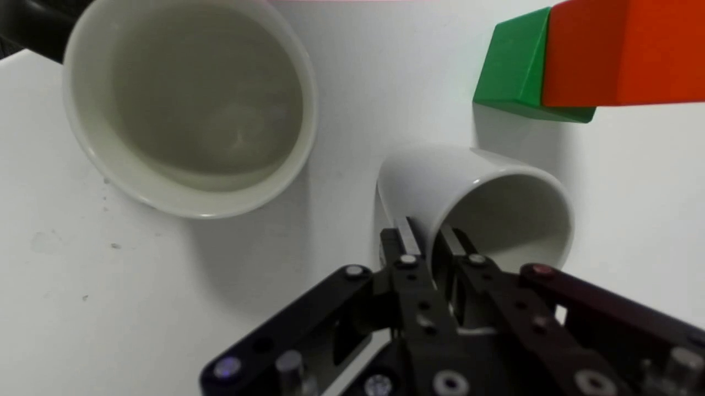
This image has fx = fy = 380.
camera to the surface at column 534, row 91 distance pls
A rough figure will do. Relative to the camera, the surface at column 534, row 91 sits at a depth of 20 centimetres.
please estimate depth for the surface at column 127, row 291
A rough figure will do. The surface at column 127, row 291 sits 24 centimetres from the camera.
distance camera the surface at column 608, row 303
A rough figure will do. The surface at column 608, row 303 lies at roughly 10 centimetres from the camera.
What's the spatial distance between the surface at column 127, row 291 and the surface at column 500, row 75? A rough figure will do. The segment joining the surface at column 127, row 291 and the surface at column 500, row 75 has a length of 27 centimetres.
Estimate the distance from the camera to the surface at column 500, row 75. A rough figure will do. From the viewpoint of this photo, the surface at column 500, row 75 is 22 centimetres away.
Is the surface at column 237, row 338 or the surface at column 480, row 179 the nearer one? Of the surface at column 480, row 179 and the surface at column 237, row 338, the one nearer the lens is the surface at column 480, row 179.
